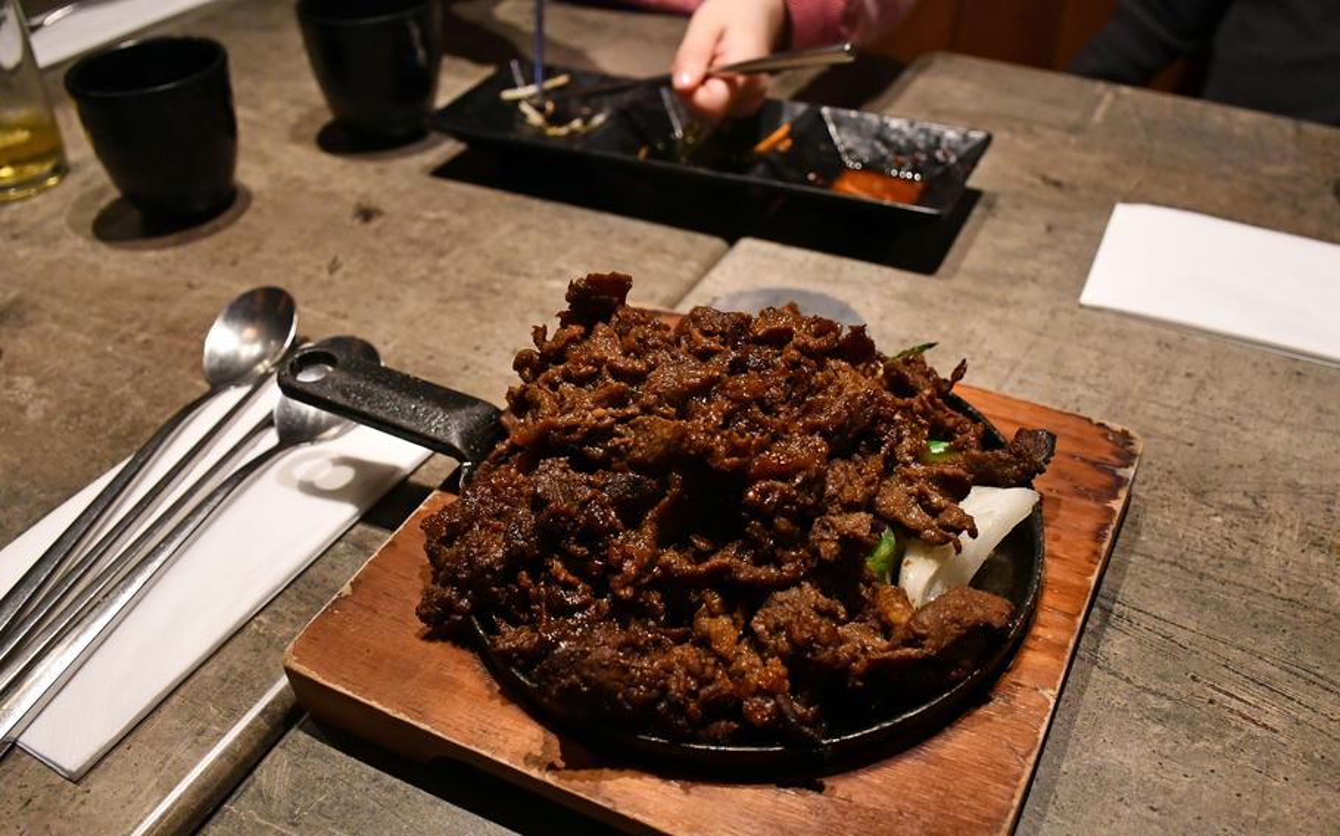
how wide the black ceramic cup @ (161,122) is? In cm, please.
7.2 centimeters
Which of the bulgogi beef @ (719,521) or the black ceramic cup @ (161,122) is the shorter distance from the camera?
the bulgogi beef
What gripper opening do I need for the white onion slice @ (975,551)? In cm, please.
2.1 centimeters
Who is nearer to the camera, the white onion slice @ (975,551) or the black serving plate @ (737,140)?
the white onion slice
